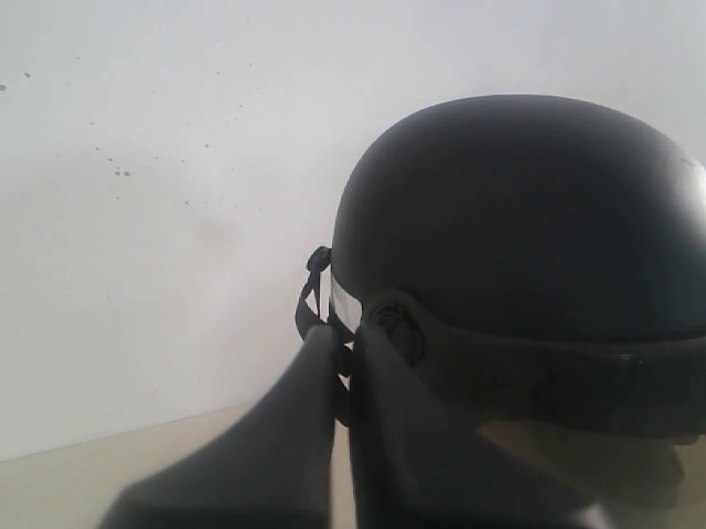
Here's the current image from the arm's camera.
### Which of the point at (191, 88) and the point at (610, 86) is at the front, depth-wise?
The point at (191, 88).

### Let me know whether the point at (22, 316) is farther from the camera than 100 centimeters.
No.

### please estimate depth for the point at (653, 88)
Measure in cm. No need to be exact.
About 88 centimeters.

### how about the point at (82, 435), is it farther than 96 centimeters from the camera
No.

### Camera distance of the point at (179, 98), in cm? No need to be exact.
About 63 centimeters.

### How far is the point at (22, 170) from where the picture was taken, in cm? No need to be exact.
About 59 centimeters.

